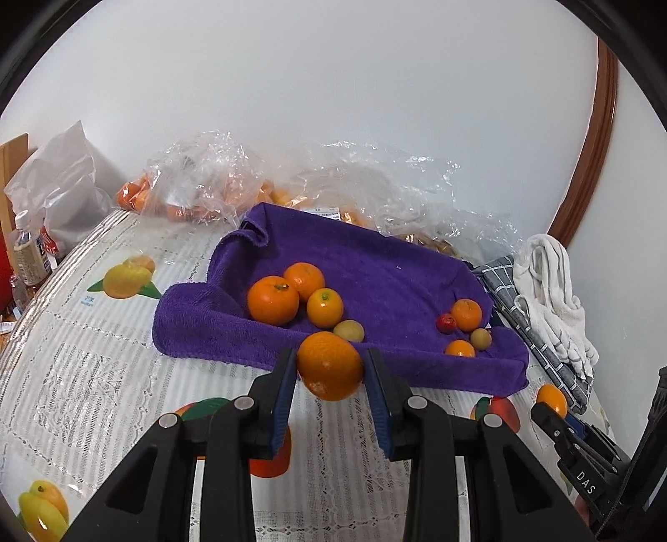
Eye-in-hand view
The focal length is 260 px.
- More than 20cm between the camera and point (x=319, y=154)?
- yes
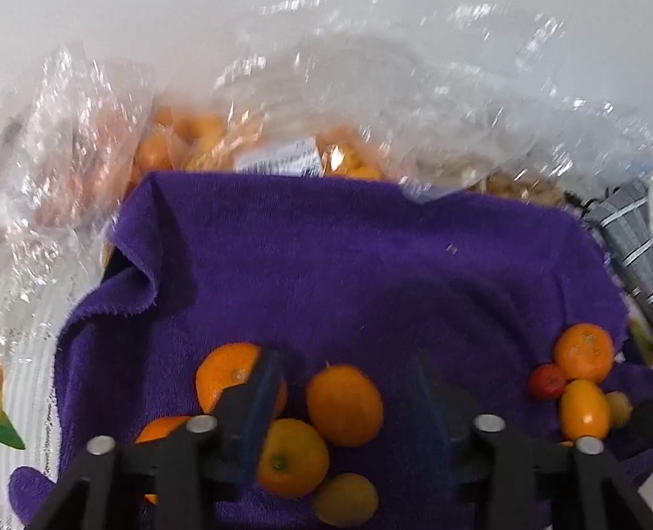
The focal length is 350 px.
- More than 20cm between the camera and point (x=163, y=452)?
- no
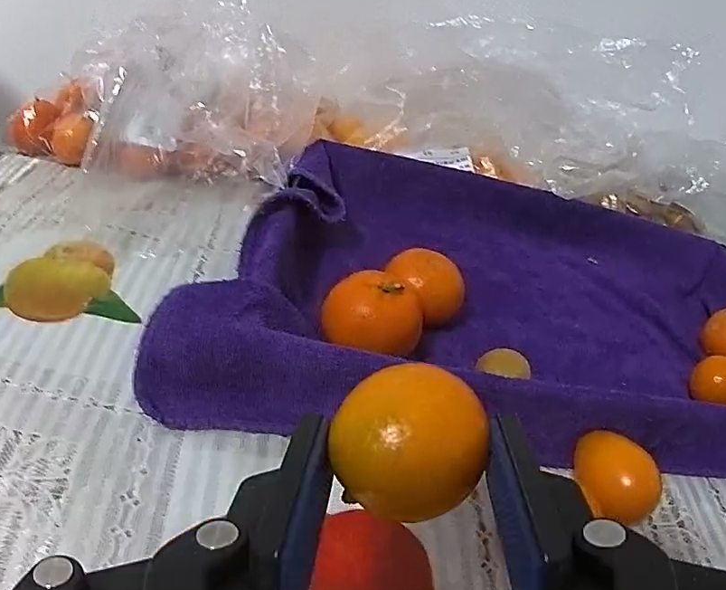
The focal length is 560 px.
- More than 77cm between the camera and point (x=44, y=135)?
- no
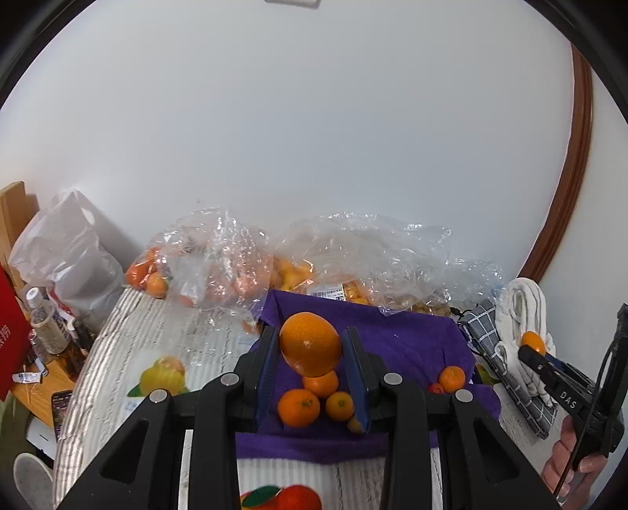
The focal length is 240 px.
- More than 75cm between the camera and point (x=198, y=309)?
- no
